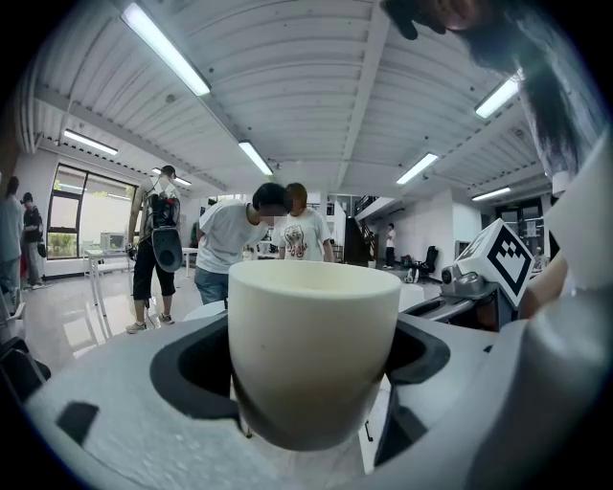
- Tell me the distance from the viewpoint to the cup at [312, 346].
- About 60 millimetres.
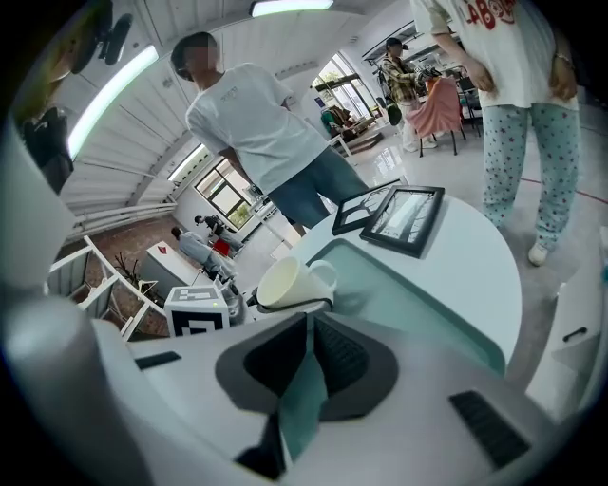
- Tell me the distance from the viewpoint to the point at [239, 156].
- About 505 millimetres.
